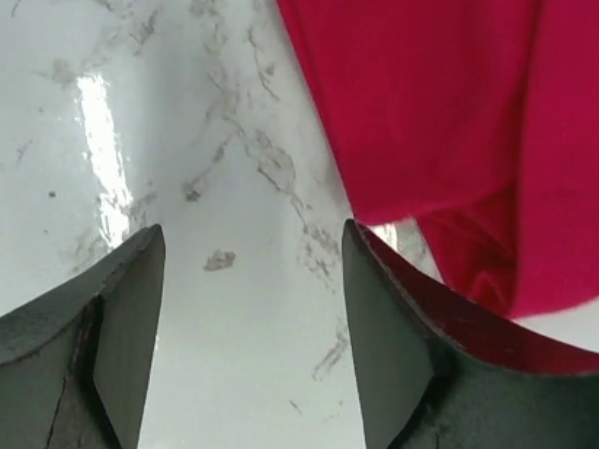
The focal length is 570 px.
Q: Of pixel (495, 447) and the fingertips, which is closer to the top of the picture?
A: The fingertips are closer to the top edge than pixel (495, 447).
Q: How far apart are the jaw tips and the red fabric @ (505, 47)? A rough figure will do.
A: About 9 centimetres from the red fabric @ (505, 47).
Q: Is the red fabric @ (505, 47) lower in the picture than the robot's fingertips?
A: No.
